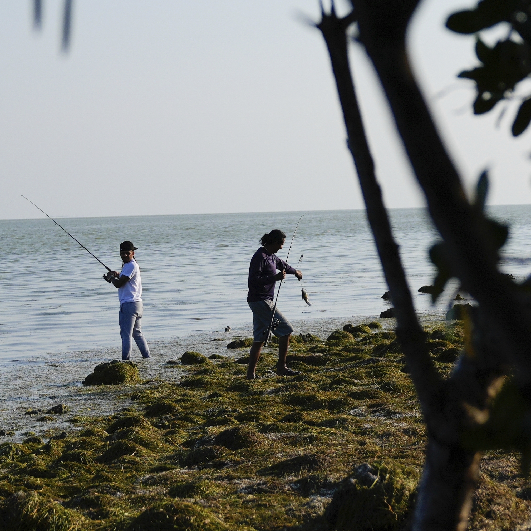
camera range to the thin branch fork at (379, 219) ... 373.8 cm
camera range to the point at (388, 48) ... 340.3 cm
